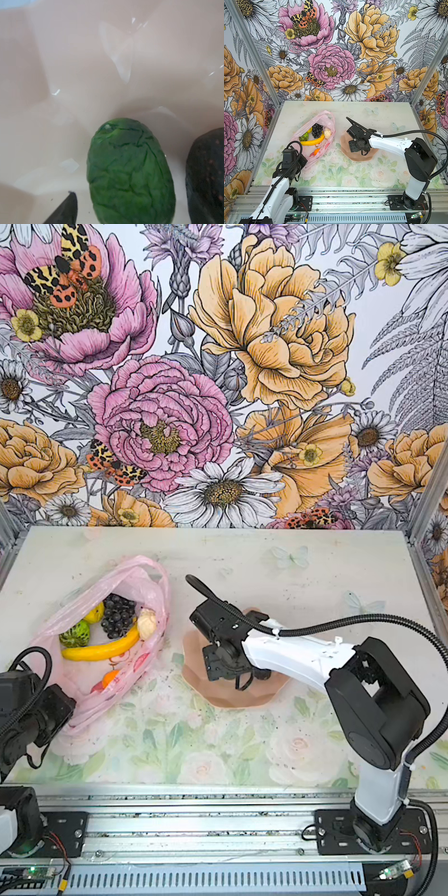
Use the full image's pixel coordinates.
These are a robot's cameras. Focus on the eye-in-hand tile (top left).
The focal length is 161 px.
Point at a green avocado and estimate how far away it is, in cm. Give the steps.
Pixel: (130, 180)
Endpoints: (89, 191), (170, 173)
Size in pixels = sqrt((170 - 89)^2 + (191 - 173)^2) = 83 px
Actual size: about 5.2 cm
Distance = focal length * actual size / size in pixels = 161 * 5.2 / 83 = 10.1 cm
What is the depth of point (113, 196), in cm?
9.5
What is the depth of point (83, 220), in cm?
13.9
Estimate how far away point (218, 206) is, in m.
0.095
